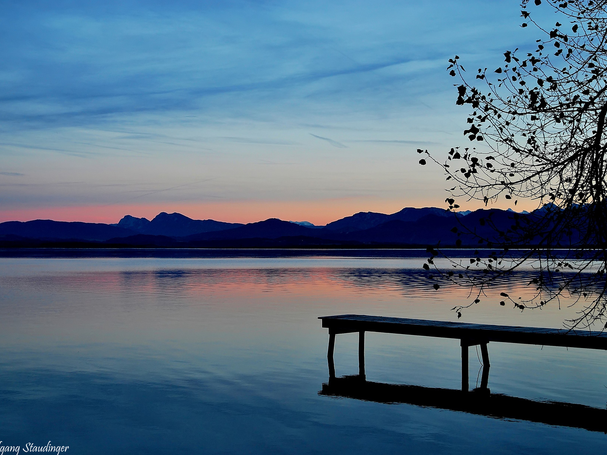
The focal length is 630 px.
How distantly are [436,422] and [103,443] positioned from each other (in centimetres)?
810

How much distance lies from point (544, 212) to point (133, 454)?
9728mm

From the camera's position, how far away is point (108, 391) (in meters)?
19.0

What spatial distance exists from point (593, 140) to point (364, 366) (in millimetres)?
14207

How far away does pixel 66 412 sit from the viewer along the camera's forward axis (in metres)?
16.6

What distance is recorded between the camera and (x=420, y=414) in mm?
16822

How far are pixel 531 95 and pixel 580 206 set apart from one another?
2.10 metres

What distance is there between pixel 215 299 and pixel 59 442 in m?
35.8

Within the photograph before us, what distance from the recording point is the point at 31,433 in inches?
586

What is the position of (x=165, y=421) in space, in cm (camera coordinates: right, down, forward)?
(-348, 490, 1597)

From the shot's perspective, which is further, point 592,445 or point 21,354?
point 21,354

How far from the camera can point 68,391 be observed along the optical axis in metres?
18.9

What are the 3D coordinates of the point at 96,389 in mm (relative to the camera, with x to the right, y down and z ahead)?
(-6345, 4952, 19340)

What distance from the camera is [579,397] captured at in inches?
731

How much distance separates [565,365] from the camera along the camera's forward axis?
23.4 m

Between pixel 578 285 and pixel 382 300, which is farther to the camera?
pixel 578 285

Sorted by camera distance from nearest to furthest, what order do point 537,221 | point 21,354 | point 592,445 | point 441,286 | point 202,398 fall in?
point 537,221, point 592,445, point 202,398, point 21,354, point 441,286

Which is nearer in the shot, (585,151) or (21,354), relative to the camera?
(585,151)

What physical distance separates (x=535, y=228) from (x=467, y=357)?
11.0m

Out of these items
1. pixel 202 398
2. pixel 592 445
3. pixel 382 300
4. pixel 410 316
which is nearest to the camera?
pixel 592 445

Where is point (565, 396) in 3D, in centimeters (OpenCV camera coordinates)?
(773, 499, 1877)

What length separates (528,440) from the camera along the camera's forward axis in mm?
14737

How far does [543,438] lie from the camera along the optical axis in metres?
14.8
